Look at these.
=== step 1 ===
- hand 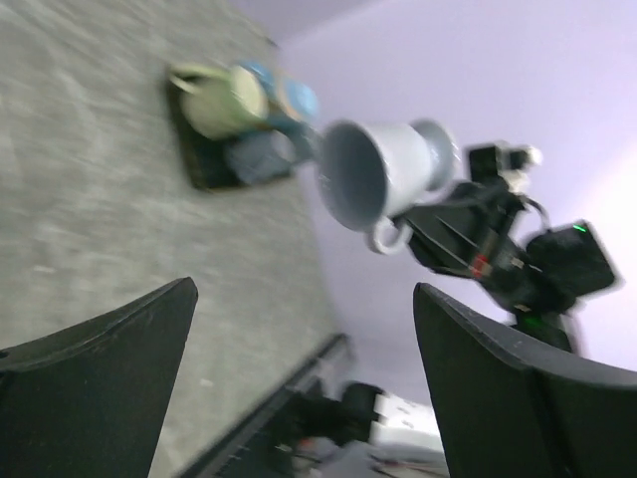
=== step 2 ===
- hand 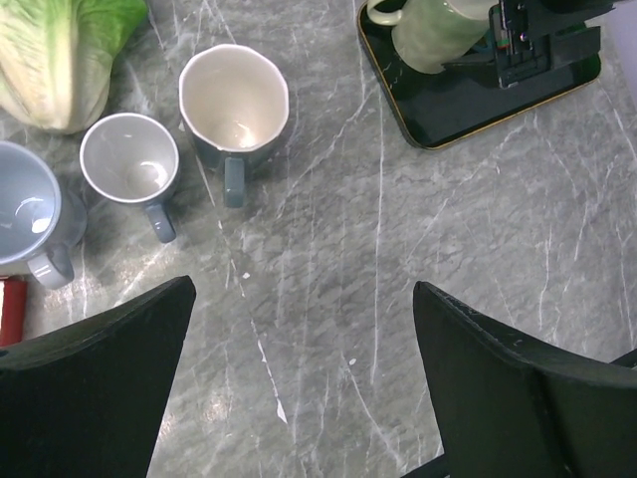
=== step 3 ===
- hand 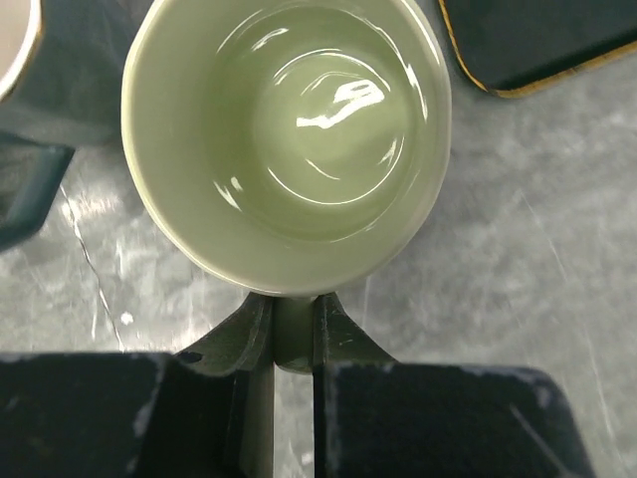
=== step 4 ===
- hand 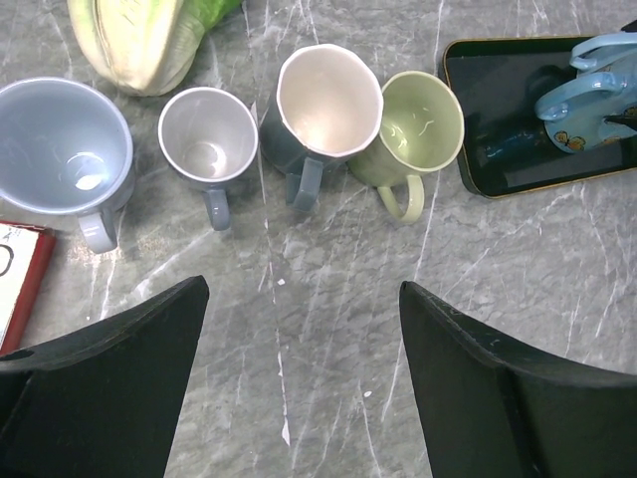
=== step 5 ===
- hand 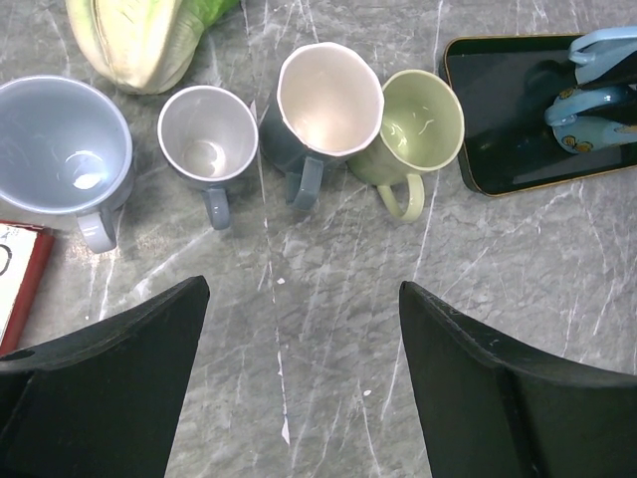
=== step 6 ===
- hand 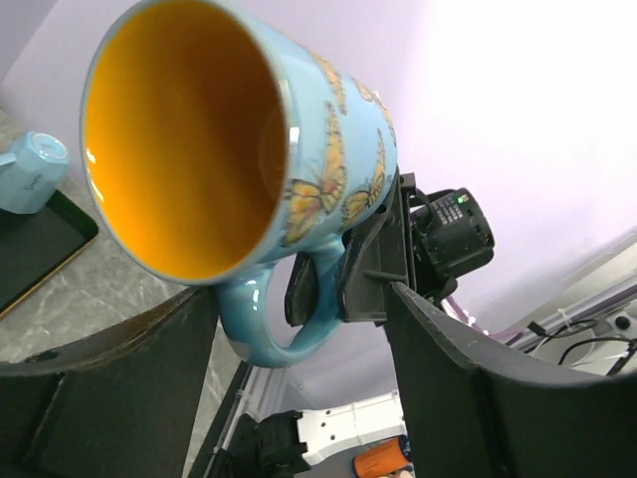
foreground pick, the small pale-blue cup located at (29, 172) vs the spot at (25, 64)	The small pale-blue cup located at (29, 172).
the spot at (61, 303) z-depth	22.0in.
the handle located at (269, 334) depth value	5.4in.
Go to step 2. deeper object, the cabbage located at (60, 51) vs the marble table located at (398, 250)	The marble table.
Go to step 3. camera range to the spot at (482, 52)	8.5in.
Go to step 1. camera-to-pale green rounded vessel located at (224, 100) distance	21.5in.
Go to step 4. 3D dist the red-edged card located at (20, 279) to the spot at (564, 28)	26.5in.
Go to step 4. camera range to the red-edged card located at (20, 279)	10.7in.
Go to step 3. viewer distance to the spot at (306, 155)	5.4in.
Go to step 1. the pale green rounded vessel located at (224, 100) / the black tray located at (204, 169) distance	4.2in.
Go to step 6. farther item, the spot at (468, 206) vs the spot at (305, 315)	The spot at (468, 206).
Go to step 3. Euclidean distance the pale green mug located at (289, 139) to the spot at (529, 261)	7.2in.
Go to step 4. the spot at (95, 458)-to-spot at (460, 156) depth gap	14.2in.
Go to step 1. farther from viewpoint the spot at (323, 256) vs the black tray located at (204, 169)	The spot at (323, 256).
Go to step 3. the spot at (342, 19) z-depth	4.6in.
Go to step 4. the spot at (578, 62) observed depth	17.3in.
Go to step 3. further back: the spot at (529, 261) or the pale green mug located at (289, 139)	The spot at (529, 261).
